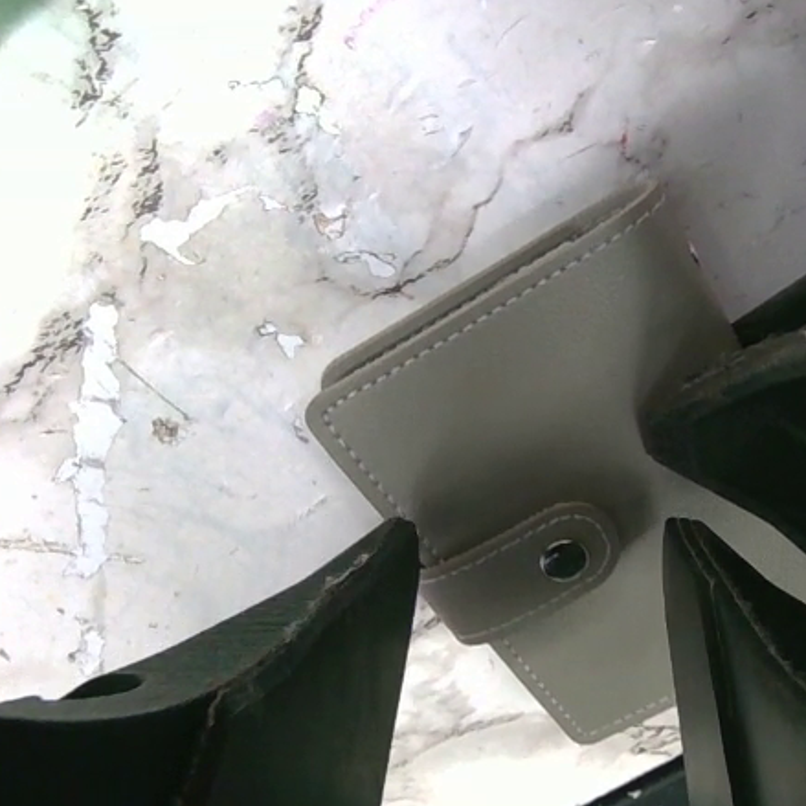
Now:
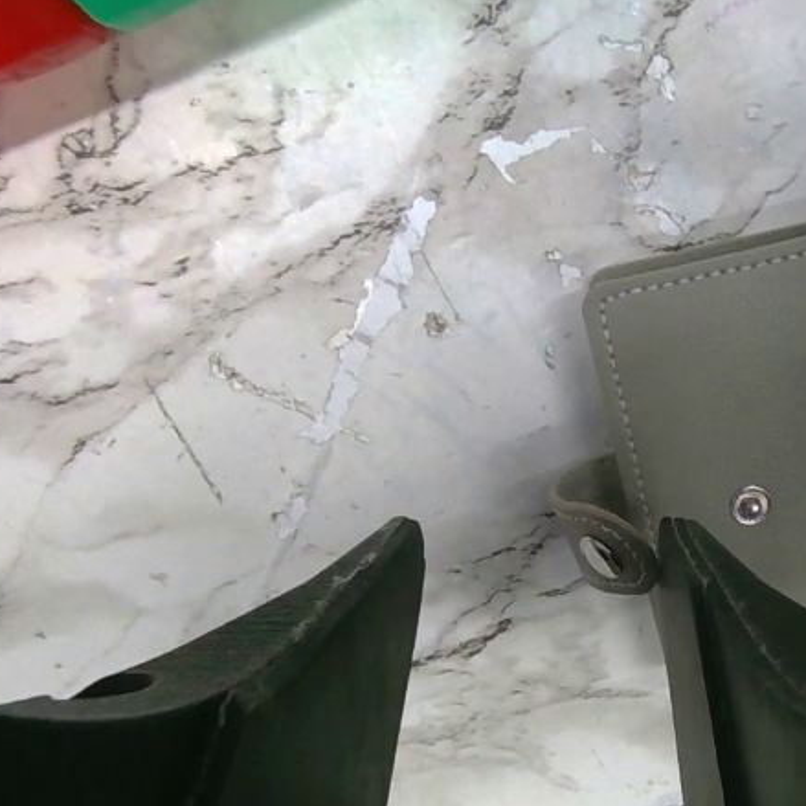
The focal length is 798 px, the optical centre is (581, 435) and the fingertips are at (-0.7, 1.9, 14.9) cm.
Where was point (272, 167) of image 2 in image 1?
out of view
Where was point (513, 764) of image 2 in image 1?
out of view
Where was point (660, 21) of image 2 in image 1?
[291, 48]
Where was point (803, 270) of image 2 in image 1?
[527, 309]
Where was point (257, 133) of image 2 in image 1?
out of view
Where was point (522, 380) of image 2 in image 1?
[280, 461]
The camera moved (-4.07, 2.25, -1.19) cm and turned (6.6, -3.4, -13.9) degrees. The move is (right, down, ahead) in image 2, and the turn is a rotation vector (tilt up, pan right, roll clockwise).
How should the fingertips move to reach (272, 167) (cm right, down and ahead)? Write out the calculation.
In image 1: out of view, so can't triangulate
Depth ≈ 16.1 cm
Right of the camera = (x − centre x) × depth / focal length = (272 − 581) × 16.1 / 798 = -6.2 cm
Down from the camera = (y − centre y) × depth / focal length = (167 − 435) × 16.1 / 798 = -5.4 cm
From the fingertips = (right, down, depth) − fingertips = (-6.2, -5.4, 16.1) − (-0.7, 1.9, 14.9) = (-5.5, -7.3, 1.2) cm
Would closing now pinch that exact spot? no
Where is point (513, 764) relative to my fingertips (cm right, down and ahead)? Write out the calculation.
In image 1: out of view, so can't triangulate
Depth ≈ 21.4 cm
Right of the camera = (x − centre x) × depth / focal length = (513 − 581) × 21.4 / 798 = -1.8 cm
Down from the camera = (y − centre y) × depth / focal length = (764 − 435) × 21.4 / 798 = 8.8 cm
From the fingertips = (right, down, depth) − fingertips = (-1.8, 8.8, 21.4) − (-0.7, 1.9, 14.9) = (-1.1, 6.9, 6.5) cm
Would closing now pinch that exact spot? no
